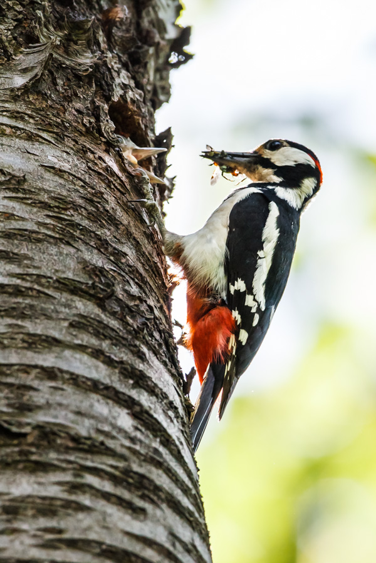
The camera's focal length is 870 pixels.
**the depth at the woodpecker at pixel (242, 264) in centimetres? No need to be exact. Tell me briefly.**
Its depth is about 55cm.

**Pixel (88, 455) — depth in centimetres? No need to be exact. Tell me briefly.**
About 31cm.

**What depth does the camera see pixel (43, 187) at in centimetres? No need to be exact. Tell me briefly.**
Depth: 37cm.

**Could you tell me how far apart the woodpecker at pixel (242, 264) and pixel (88, 455) really are in centimetres? No need to be exact. Tell me briefly.**
26cm

